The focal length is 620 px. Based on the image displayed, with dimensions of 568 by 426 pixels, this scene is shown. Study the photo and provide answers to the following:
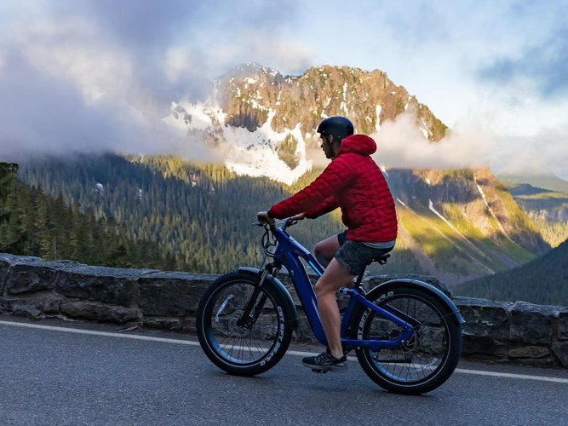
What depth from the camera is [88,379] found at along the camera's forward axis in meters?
4.89

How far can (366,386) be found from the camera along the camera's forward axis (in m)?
5.03

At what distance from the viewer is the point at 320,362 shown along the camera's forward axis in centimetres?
491

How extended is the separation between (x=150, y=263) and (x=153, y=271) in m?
70.4

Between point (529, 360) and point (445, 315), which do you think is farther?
point (529, 360)

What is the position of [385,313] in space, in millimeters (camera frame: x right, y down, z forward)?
(795, 785, 4841)

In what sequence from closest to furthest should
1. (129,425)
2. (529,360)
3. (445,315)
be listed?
(129,425) < (445,315) < (529,360)

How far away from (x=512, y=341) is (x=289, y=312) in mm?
2344

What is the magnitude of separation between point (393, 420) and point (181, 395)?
1.54 metres

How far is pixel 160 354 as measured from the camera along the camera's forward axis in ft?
19.0

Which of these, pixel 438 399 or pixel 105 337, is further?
pixel 105 337

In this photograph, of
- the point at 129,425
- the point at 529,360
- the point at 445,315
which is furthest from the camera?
the point at 529,360

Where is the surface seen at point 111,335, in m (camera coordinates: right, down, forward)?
(-1.80, 1.28, 6.45)

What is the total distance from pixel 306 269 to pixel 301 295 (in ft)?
0.82

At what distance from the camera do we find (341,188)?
4.76 m

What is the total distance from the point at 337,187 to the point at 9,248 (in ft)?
60.5

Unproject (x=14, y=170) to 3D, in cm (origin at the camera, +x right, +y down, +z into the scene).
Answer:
(-872, -137, 1998)

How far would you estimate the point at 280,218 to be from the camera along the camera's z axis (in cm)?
497

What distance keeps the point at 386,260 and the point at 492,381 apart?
4.88 ft

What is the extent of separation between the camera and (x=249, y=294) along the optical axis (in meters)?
5.32

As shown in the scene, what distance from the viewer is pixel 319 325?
198 inches

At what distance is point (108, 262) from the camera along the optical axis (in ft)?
173
